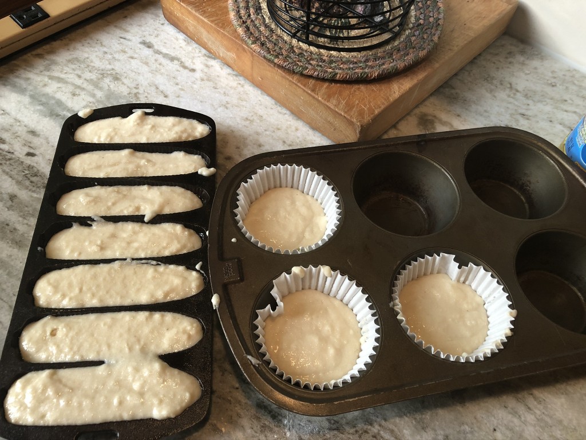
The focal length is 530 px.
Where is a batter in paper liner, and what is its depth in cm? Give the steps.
Location: (313, 337)
Endpoints: (269, 316), (357, 358)
Size in the image = √((357 - 269)² + (358 - 316)²) = 98 px
Physical size ≈ 5.6 cm
Distance from the camera = focal length · physical size / size in the image = 530 · 5.6 / 98 = 30.3 cm
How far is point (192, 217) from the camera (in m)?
0.342
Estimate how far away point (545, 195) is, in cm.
37.4
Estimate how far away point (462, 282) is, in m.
0.335
